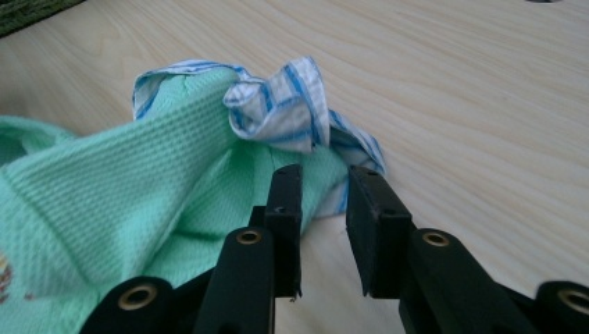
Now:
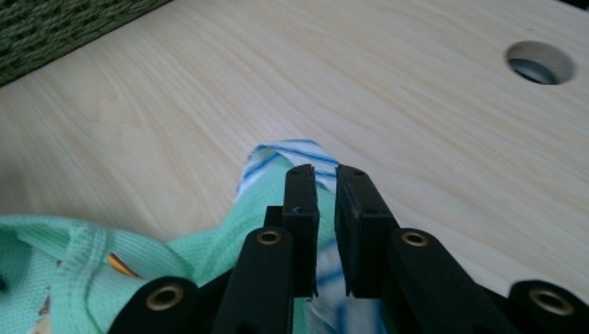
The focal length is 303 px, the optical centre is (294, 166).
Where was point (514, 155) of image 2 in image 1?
[514, 60]
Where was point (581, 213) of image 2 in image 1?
[587, 104]
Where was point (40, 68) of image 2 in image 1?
[48, 18]
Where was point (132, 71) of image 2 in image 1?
[135, 15]
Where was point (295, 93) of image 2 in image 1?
[292, 23]
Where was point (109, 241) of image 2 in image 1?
moved
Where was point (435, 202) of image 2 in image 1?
[434, 102]
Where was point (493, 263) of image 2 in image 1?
[497, 150]
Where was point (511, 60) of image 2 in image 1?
out of view
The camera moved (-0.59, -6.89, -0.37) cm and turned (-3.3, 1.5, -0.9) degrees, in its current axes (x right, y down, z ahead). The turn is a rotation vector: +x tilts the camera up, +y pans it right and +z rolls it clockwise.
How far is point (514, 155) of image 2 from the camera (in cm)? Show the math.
Match in image 1: (514, 60)
Lens distortion: small
With the camera's turn undone = (514, 60) rotated by (3.3, -1.5, 0.9) degrees = (508, 46)
Parallax in y = 46 - 155 = -109 px
Pixels from centre = 46 - 166 = -120 px
Depth = (focal length × move down - pixels from centre × move ahead) / parallax = (303 × (-6.89) - (-120) × (-0.37)) / (-109) = (-2087.67 - 44.4) / (-109) = -2132.07 / (-109) = 19.6 cm
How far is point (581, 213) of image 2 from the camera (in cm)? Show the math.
Match in image 1: (587, 104)
Lens distortion: small
With the camera's turn undone = (587, 104) rotated by (3.3, -1.5, 0.9) degrees = (577, 92)
Parallax in y = 92 - 213 = -121 px
Pixels from centre = 92 - 166 = -74 px
Depth = (focal length × move down - pixels from centre × move ahead) / parallax = (303 × (-6.89) - (-74) × (-0.37)) / (-121) = (-2087.67 - 27.38) / (-121) = -2115.05 / (-121) = 17.5 cm
